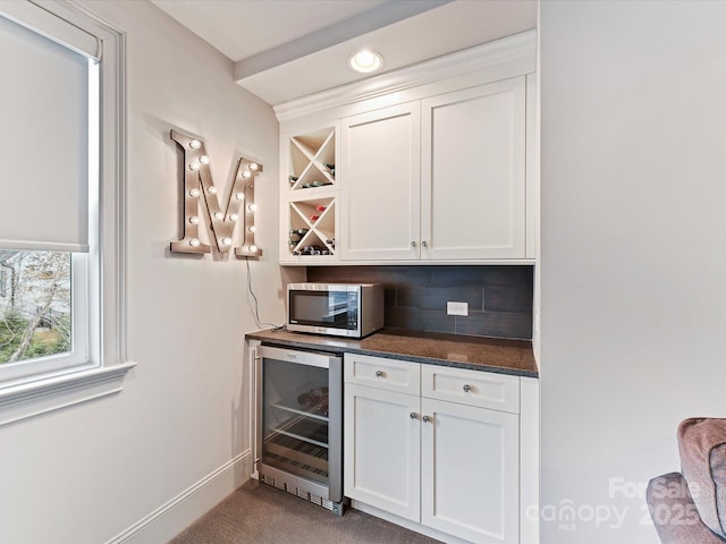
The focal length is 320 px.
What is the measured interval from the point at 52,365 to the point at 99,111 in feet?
3.38

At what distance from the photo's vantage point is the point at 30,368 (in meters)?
1.17

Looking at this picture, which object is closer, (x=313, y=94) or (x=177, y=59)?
(x=177, y=59)

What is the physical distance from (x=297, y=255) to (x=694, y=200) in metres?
1.93

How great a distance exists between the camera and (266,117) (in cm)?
214

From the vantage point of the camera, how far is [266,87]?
6.51ft

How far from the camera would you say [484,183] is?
1658 millimetres

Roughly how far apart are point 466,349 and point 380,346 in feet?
1.47

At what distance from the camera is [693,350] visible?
1.00m

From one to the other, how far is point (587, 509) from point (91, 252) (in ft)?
6.87

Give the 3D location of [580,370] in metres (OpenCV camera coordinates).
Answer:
(0.76, 0.35, 1.12)

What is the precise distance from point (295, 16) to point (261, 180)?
906 millimetres

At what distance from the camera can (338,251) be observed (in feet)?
6.75

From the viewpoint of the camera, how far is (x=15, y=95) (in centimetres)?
112

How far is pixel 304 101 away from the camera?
209 centimetres

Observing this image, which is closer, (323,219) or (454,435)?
(454,435)

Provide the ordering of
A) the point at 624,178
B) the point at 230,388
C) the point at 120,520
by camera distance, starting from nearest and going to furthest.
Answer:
the point at 624,178 < the point at 120,520 < the point at 230,388

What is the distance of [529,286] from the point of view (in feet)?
6.12

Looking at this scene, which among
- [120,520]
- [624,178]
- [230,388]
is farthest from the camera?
[230,388]

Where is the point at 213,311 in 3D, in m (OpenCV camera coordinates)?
(-0.84, 0.22, 1.79)

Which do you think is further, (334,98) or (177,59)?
(334,98)

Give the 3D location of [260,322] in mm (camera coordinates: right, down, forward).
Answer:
(-680, 334, 2105)

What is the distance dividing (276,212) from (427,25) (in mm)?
1372
